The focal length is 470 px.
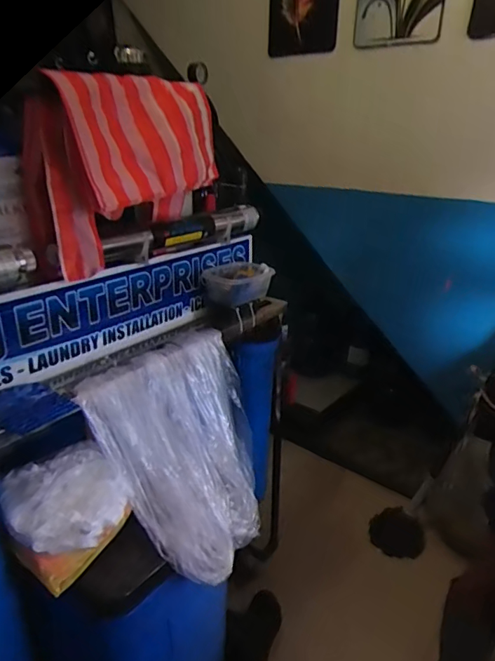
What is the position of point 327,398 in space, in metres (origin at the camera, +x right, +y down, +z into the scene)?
(0.394, 0.332, 2.330)

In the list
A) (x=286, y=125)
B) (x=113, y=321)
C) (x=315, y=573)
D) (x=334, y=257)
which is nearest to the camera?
(x=113, y=321)

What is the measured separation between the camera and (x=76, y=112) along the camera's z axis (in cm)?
71.1

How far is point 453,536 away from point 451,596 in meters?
0.502

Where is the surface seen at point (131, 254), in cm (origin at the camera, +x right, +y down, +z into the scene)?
(-21.5, -14.1, 87.9)

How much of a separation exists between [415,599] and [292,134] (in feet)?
5.660

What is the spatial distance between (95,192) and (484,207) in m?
1.558

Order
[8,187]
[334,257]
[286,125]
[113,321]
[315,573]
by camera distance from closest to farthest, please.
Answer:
[8,187], [113,321], [315,573], [286,125], [334,257]

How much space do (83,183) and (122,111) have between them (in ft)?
0.480

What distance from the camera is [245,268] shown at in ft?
3.940

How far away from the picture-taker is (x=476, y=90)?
5.252ft

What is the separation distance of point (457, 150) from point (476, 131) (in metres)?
0.083

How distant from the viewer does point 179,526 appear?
0.784 meters

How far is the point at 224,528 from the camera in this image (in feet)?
2.608

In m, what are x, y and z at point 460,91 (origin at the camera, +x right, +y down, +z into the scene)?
(0.726, -0.814, 1.619)

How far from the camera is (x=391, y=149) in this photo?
1793 millimetres

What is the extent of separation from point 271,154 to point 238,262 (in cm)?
91.0

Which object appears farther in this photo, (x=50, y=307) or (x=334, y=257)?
(x=334, y=257)

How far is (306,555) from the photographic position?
1654 millimetres

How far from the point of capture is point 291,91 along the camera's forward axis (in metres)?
1.751

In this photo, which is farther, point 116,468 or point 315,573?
point 315,573

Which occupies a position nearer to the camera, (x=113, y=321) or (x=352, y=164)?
(x=113, y=321)

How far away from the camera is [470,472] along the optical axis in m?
1.559
